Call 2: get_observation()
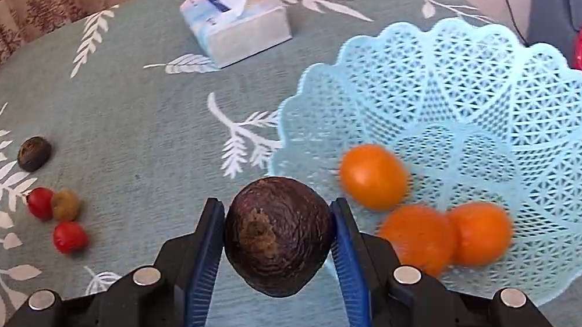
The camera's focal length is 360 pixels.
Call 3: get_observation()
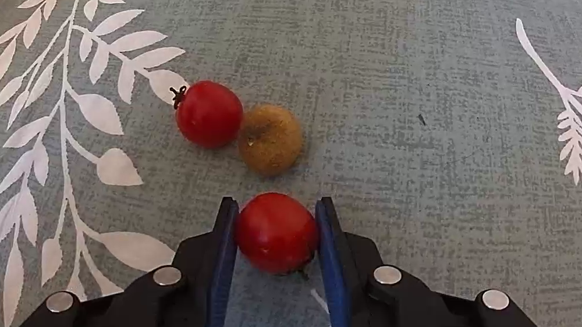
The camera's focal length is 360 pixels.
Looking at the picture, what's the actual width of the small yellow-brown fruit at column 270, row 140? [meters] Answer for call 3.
0.026 metres.

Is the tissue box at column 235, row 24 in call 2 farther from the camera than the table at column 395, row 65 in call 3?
Yes.

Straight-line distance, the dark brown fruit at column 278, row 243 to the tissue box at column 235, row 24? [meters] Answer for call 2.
0.287 metres.

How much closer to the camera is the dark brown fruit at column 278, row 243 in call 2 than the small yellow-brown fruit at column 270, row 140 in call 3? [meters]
0.032 metres.

